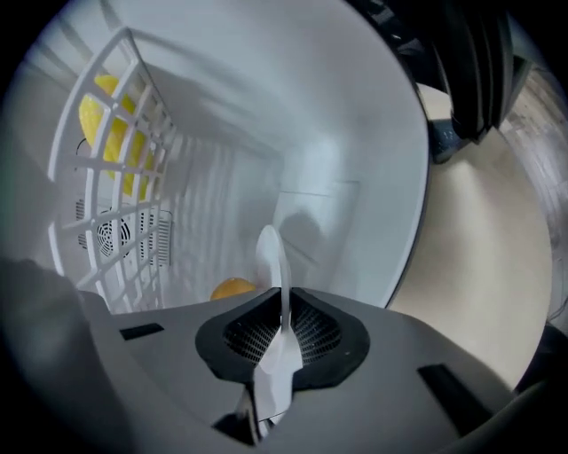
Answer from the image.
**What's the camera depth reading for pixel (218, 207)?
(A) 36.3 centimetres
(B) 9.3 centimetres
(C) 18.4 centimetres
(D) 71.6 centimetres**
(C) 18.4 centimetres

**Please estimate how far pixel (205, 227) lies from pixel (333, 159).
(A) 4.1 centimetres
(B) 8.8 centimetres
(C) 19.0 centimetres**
(C) 19.0 centimetres

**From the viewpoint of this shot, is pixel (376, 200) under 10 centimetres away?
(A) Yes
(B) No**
(A) Yes

